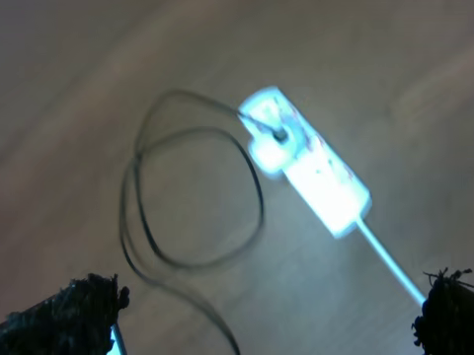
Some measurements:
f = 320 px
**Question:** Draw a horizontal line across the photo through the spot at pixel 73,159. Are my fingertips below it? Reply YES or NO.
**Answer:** YES.

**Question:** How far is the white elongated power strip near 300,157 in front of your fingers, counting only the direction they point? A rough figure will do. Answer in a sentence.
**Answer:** The gripper's remaining advance to be level with the white elongated power strip near 300,157 is 31 centimeters.

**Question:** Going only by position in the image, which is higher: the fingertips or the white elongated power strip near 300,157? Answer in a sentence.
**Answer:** In the image, the white elongated power strip near 300,157 appears higher than the fingertips.

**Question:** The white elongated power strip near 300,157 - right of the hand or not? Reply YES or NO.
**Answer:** YES.

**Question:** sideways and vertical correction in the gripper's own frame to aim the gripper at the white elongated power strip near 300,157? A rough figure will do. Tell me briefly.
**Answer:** Go 3 centimeters to the right and 8 centimeters down.

